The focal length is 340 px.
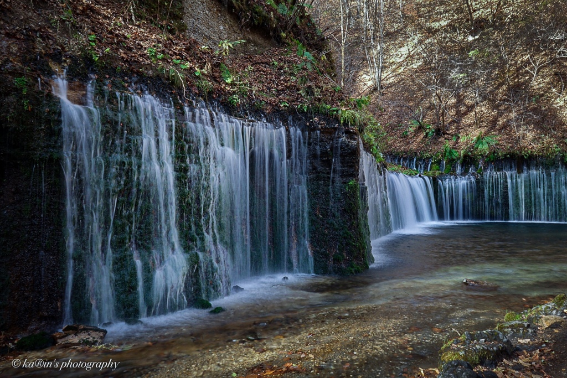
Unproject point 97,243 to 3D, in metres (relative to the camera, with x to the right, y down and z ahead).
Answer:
(-2.38, 0.70, 4.36)

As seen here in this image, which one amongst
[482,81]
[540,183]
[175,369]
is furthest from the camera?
[482,81]

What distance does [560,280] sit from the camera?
20.2 ft

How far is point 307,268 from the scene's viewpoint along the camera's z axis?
22.2 ft

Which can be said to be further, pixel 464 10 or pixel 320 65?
pixel 464 10

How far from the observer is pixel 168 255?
4914mm

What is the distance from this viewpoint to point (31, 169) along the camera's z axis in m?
4.00

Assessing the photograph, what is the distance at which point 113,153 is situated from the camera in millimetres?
4586

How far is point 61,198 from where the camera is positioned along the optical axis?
4.16 metres

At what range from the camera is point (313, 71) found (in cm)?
852

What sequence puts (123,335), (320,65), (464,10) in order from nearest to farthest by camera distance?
1. (123,335)
2. (320,65)
3. (464,10)

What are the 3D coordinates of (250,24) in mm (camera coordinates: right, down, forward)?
(-899, -4430, 9125)

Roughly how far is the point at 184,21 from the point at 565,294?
8500 mm

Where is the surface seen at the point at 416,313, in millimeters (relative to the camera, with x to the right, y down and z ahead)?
(1754, 1648, 4496)

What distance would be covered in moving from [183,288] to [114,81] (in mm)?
3174

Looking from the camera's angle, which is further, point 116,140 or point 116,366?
point 116,140

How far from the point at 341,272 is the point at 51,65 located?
18.8 ft

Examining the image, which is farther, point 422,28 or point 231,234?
point 422,28

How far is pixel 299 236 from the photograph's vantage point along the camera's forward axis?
22.5 ft

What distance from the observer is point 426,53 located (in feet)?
81.5

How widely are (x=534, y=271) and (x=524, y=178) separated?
38.8ft

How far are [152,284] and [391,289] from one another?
3755 mm

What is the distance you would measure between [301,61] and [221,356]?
24.2 ft
